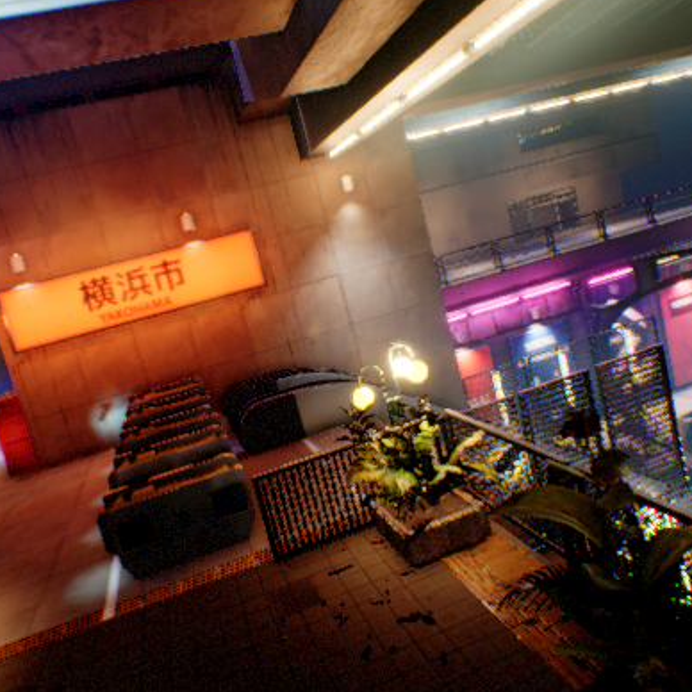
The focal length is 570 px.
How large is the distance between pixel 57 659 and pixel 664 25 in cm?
2837

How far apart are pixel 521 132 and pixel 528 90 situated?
80.7 feet

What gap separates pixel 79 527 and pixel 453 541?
6984 millimetres

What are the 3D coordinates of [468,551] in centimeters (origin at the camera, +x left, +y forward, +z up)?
(-136, 685, -237)

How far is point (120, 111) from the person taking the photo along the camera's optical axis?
1415 cm

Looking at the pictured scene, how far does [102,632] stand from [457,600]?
4228mm

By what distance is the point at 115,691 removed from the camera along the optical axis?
5.76 meters

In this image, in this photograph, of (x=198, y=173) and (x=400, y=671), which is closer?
(x=400, y=671)

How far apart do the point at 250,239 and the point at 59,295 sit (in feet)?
17.0

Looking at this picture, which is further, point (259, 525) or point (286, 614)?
point (259, 525)

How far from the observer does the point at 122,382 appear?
48.8ft

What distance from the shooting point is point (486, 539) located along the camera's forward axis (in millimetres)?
7029

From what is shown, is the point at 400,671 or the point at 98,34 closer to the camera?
the point at 400,671

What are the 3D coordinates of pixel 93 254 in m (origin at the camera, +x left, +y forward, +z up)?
(6.67, 14.31, 2.41)

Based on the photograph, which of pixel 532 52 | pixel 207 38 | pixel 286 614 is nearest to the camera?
pixel 286 614

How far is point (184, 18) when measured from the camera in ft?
27.2

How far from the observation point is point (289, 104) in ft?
49.3

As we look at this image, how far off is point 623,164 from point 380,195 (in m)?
40.8

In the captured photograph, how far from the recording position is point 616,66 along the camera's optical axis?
23.8 metres

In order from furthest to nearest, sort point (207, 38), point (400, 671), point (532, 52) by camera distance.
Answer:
point (532, 52) > point (207, 38) > point (400, 671)

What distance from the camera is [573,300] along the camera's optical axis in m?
24.2

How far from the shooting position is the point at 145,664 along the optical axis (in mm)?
6069

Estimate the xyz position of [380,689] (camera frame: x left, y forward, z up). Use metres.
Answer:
(-0.27, 5.15, -2.98)
